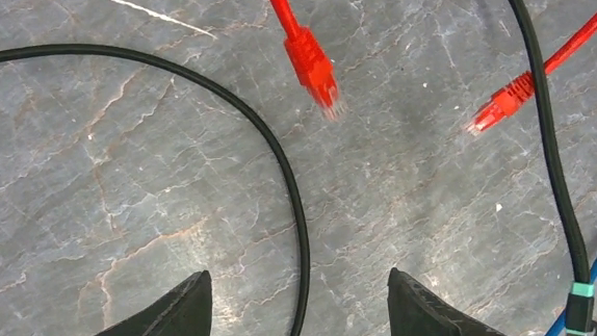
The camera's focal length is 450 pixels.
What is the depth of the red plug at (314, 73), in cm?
18.2
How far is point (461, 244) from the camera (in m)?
0.308
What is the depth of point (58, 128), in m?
0.285
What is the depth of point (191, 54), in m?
0.286
